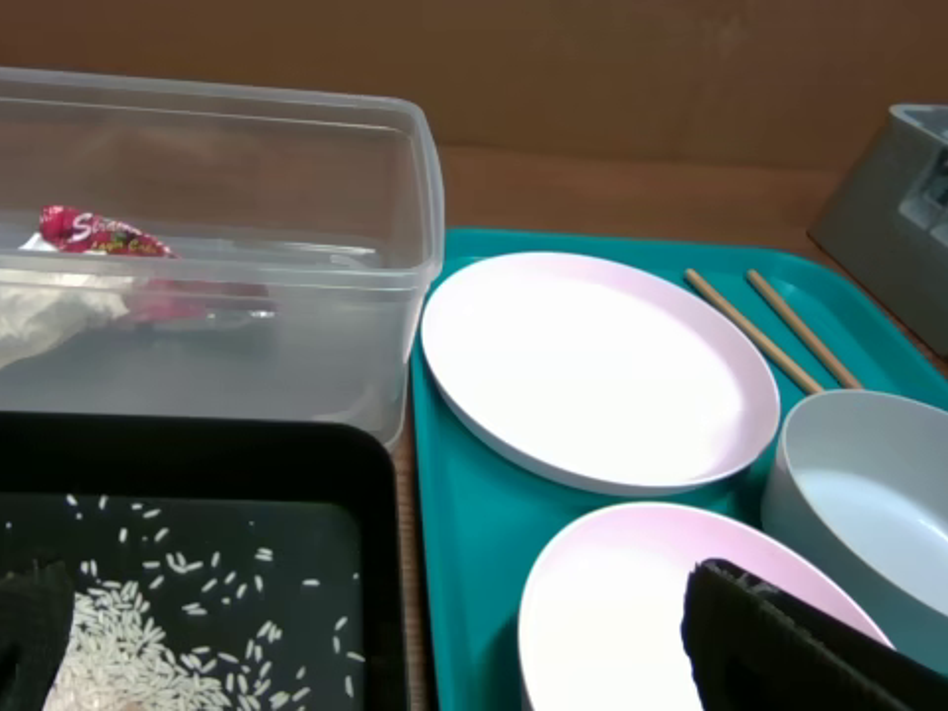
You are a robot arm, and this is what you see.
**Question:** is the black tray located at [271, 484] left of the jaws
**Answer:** Yep

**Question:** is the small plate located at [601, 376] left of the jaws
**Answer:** Nope

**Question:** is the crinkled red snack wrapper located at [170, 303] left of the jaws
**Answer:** Yep

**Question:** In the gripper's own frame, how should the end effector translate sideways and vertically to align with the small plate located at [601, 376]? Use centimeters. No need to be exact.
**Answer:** Right 12cm, then down 9cm

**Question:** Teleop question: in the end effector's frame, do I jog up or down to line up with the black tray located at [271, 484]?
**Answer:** Down

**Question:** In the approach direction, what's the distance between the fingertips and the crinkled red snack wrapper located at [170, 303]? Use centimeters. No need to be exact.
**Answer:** ~16cm

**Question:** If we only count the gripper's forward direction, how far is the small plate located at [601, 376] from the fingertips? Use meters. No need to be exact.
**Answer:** ~0.24m

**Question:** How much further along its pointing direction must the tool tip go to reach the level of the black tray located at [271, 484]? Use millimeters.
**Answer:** ~148mm

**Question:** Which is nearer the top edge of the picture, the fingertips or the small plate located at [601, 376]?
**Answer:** The small plate located at [601, 376]

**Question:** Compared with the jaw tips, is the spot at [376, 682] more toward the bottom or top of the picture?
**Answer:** Bottom

